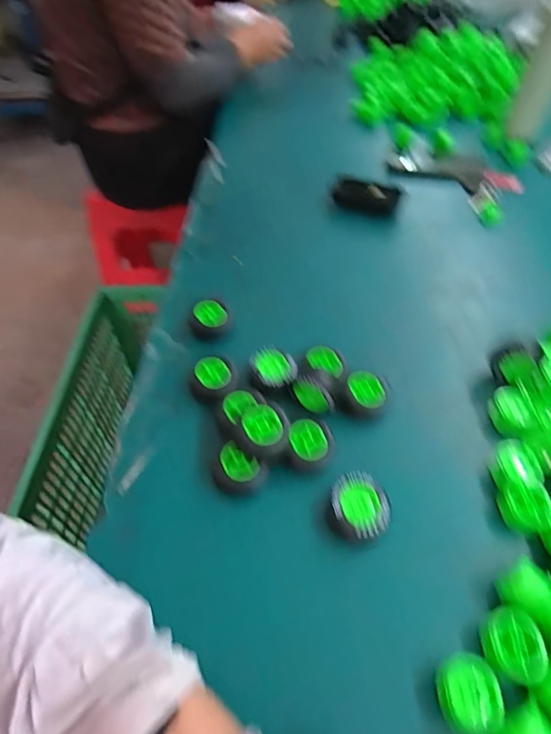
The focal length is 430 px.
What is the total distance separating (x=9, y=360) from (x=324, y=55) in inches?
54.14

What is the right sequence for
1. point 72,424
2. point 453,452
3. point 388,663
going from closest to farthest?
point 388,663 < point 453,452 < point 72,424

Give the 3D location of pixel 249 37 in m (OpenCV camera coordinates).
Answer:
(-0.057, -0.721, 0.945)

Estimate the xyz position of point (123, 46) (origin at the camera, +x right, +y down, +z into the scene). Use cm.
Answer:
(-29.9, -62.9, 84.7)

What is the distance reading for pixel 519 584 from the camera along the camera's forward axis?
11.70 inches

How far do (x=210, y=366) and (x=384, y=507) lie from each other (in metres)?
0.207

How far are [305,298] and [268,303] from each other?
0.057m

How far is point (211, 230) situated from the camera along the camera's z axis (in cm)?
67.2

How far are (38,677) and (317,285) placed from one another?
1.825 feet

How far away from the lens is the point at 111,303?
3.224ft

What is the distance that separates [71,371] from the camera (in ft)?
2.735

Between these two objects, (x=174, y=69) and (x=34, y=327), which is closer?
(x=174, y=69)

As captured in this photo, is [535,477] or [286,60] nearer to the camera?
[535,477]

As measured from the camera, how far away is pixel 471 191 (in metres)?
0.673

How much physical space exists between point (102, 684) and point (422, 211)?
25.93 inches

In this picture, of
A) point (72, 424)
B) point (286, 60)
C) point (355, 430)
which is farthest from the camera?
point (286, 60)

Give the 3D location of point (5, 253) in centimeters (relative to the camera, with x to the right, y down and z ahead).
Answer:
(-109.4, -45.9, 174.7)

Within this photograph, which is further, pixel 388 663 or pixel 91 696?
pixel 388 663

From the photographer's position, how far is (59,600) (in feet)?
0.864

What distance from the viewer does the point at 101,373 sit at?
974 millimetres

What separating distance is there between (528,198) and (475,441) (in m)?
0.473

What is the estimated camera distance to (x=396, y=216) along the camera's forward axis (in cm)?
64.2

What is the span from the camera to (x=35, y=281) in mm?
1689
